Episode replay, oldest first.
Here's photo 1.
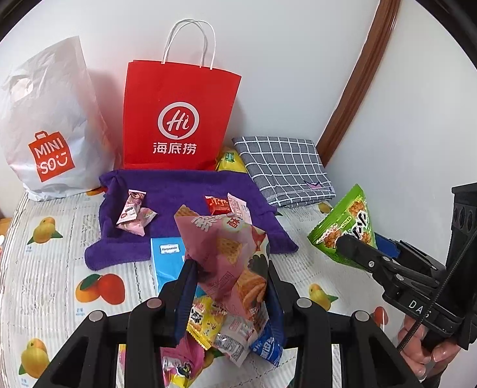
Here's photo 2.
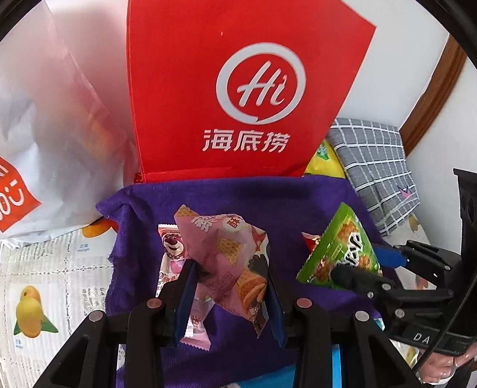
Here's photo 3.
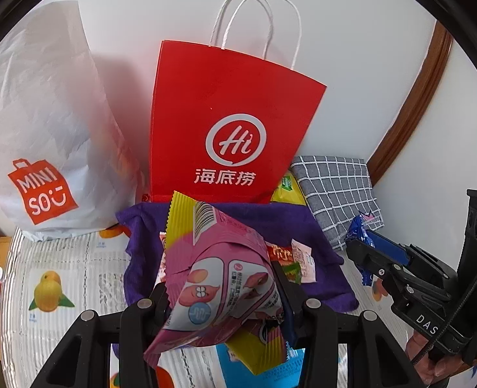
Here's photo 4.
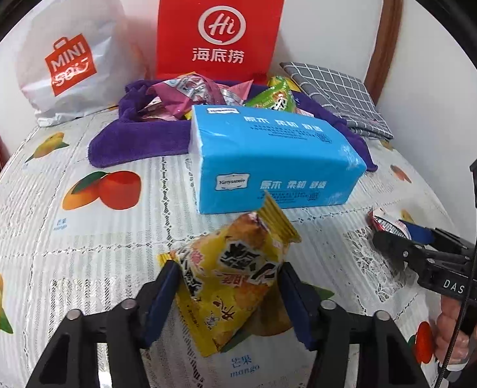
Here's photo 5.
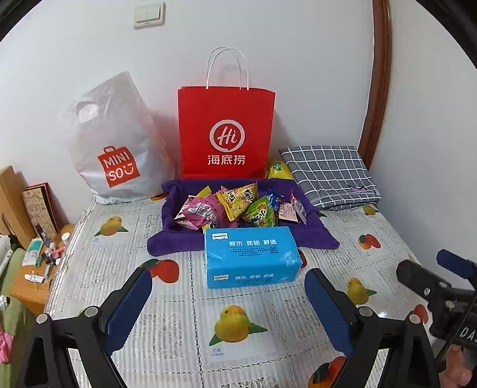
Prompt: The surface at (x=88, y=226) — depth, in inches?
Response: ~14.8 inches

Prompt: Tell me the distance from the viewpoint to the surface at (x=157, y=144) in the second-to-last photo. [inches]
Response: ~7.4 inches

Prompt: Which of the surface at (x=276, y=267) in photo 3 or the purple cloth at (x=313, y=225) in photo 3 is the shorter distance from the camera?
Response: The surface at (x=276, y=267) in photo 3

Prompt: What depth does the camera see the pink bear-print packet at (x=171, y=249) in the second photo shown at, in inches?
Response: ~6.9 inches

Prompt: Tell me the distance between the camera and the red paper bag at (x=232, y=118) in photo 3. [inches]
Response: ~9.3 inches

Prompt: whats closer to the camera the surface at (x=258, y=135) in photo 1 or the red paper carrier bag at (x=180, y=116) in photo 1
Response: The red paper carrier bag at (x=180, y=116) in photo 1

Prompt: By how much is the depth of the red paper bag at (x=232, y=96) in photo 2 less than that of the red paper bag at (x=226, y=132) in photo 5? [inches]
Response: 11.8 inches

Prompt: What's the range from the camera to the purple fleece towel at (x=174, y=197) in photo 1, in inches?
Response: ~16.3 inches

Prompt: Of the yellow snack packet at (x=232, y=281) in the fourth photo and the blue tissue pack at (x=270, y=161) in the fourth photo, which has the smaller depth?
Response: The yellow snack packet

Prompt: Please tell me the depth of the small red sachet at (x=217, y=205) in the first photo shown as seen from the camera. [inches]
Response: ~15.8 inches

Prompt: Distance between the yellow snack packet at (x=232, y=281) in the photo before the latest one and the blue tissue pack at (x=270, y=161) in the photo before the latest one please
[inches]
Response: ~3.2 inches

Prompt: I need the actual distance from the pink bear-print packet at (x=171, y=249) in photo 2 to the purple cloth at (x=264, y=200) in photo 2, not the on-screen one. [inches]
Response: ~5.4 inches

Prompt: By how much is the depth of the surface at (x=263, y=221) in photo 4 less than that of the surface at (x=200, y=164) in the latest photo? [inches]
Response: 16.3 inches

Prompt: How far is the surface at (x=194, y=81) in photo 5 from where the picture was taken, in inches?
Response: ~18.2 inches

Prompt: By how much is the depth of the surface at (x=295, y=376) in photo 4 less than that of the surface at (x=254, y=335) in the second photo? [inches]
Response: 3.1 inches

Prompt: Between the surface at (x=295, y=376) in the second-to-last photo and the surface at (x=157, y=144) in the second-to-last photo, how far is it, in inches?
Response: ~8.8 inches

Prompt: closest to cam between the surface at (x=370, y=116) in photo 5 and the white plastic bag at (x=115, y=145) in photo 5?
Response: The white plastic bag at (x=115, y=145) in photo 5

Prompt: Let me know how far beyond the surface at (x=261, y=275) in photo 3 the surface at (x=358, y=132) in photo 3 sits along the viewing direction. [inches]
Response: ~16.2 inches

